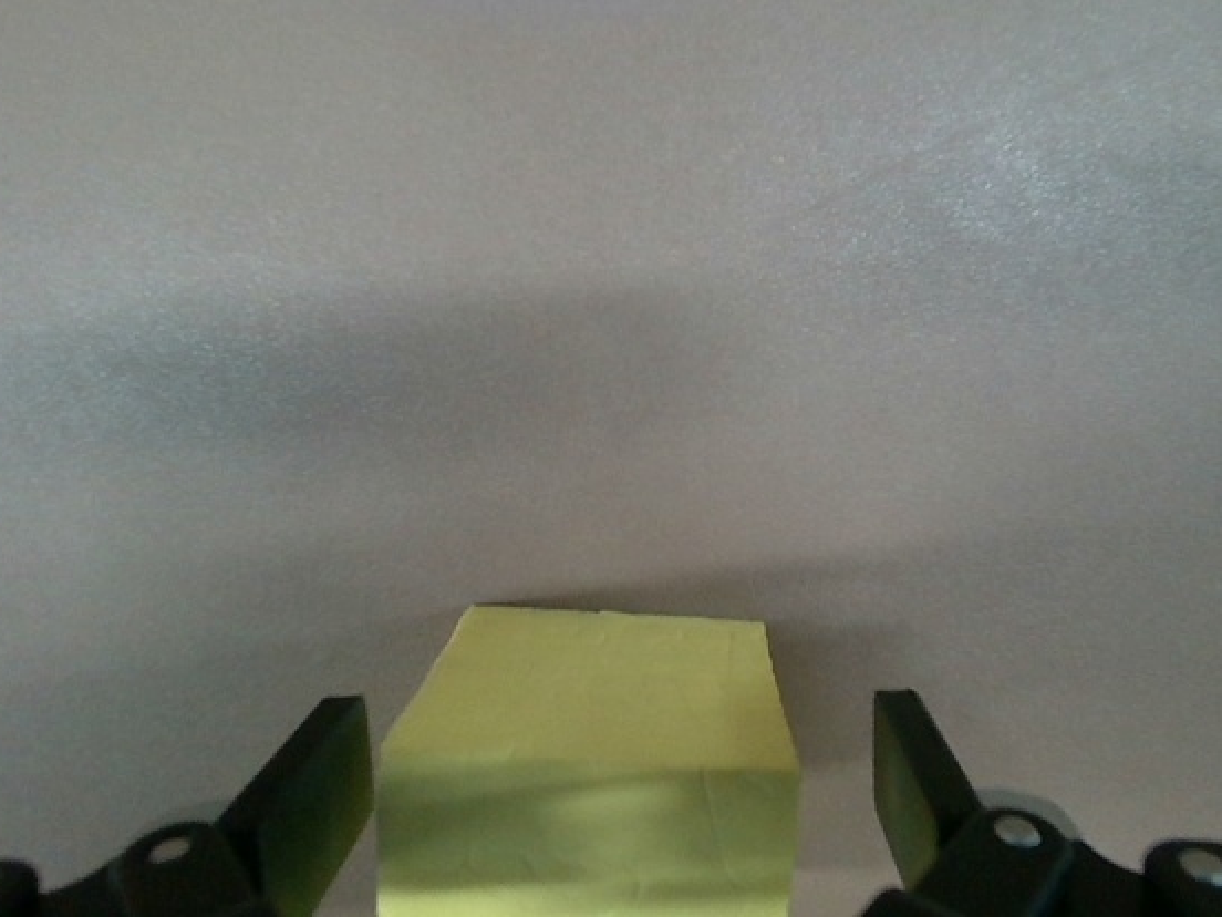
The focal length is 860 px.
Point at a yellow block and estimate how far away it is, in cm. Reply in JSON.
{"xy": [583, 763], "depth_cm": 12.9}
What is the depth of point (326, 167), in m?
0.17
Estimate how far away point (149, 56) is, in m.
0.17
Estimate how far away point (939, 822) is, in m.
0.11
